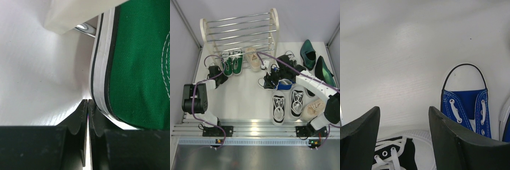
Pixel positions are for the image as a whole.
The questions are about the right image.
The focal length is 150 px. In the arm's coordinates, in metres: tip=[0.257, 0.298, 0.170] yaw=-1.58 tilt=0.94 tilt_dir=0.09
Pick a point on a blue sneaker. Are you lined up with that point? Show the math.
Blue sneaker: pixel (466, 107)
Spot straight below the gripper: (415, 103)
Offset right in the picture ≈ 0.093 m
Offset up in the picture ≈ -0.003 m
Picture right, in the arm's axes = (cos(yaw), sin(yaw)) = (cos(-1.58), sin(-1.58)) = (-0.009, -1.000)
Picture up, in the arm's axes = (-sin(yaw), cos(yaw)) = (1.000, -0.009)
Move = offset right × picture right + offset up × picture up = 0.093 × (-0.009, -1.000) + (-0.003) × (1.000, -0.009) = (-0.004, -0.093) m
New position = tip + move = (0.257, 0.298) + (-0.004, -0.093) = (0.253, 0.205) m
Length of the move = √((-0.004)² + (-0.093)²) = 0.093 m
Lined up (within 0.02 m)? 0.093 ≥ 0.02, so no
